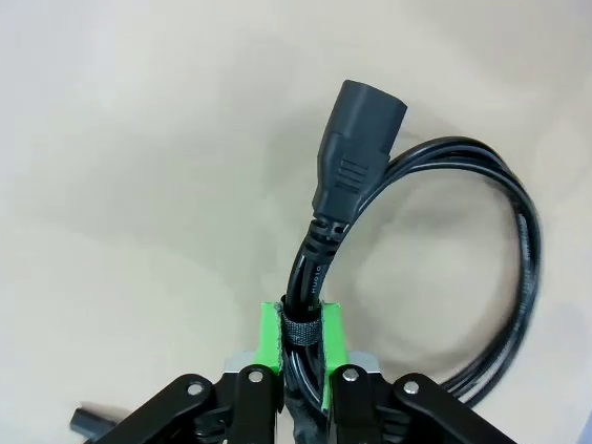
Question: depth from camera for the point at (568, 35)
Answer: Looks like 15.3 centimeters.

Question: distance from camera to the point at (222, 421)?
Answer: The camera is 9.4 centimeters from the point at (222, 421).

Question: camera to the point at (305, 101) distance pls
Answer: 16.5 centimeters or so.

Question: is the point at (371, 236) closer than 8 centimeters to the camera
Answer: No

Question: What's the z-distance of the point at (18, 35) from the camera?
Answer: Around 15.3 centimeters.

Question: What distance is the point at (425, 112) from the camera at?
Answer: Estimated at 16.5 centimeters.

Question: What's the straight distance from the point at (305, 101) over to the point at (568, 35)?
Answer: roughly 15.4 centimeters

